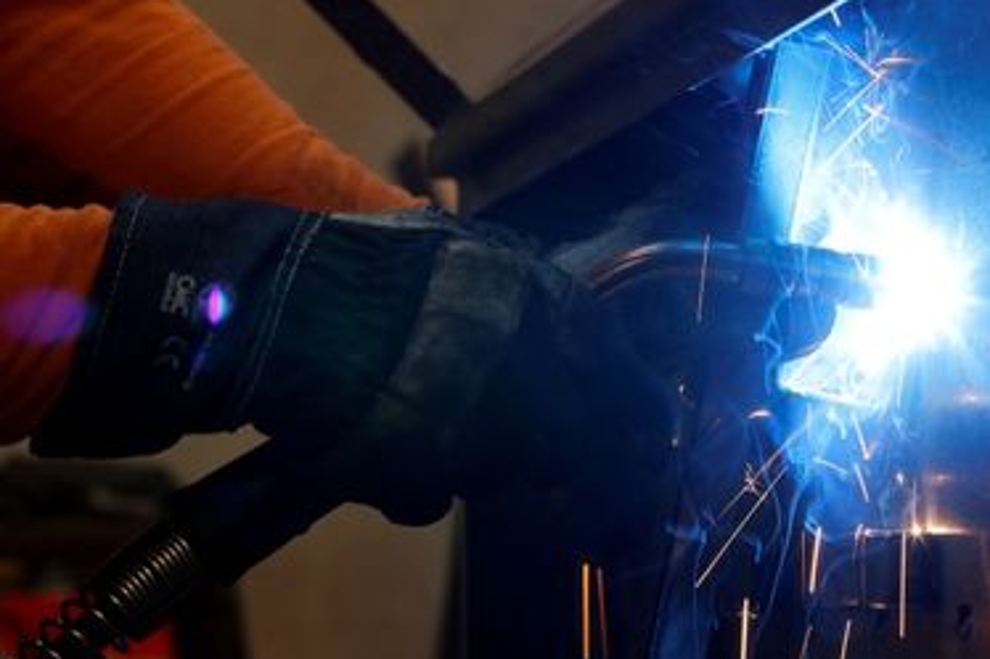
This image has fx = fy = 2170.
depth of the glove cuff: 90.1 cm.
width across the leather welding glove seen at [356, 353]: 11.8 cm.
